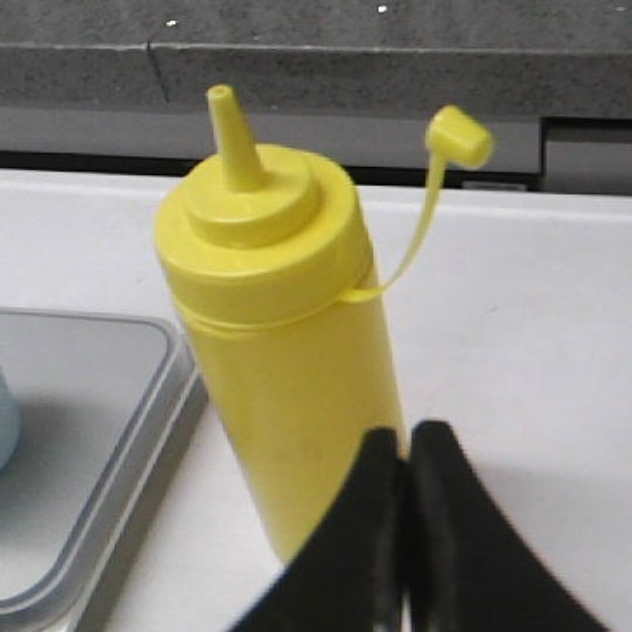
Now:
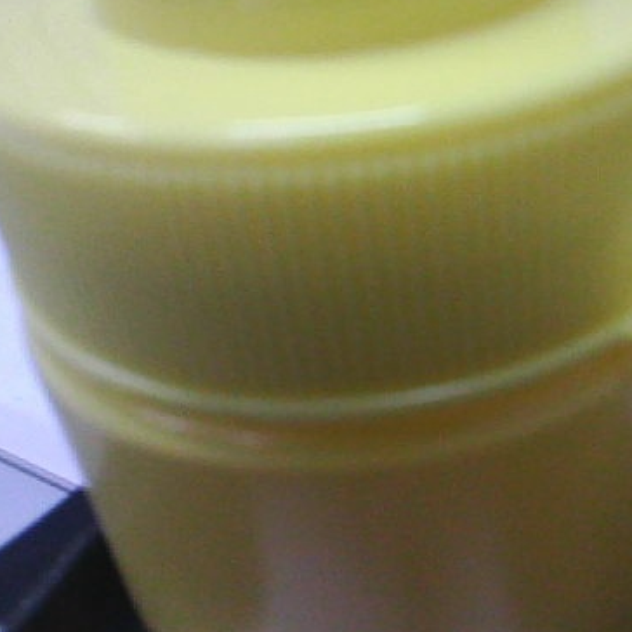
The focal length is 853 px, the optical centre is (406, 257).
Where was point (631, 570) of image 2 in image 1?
on the gripper
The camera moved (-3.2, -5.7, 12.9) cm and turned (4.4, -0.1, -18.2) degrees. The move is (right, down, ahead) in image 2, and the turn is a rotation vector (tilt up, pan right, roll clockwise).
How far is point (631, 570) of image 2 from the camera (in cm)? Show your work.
Match in image 1: it moves with the camera, so can't triangulate
Estimated depth ≈ 7.9 cm
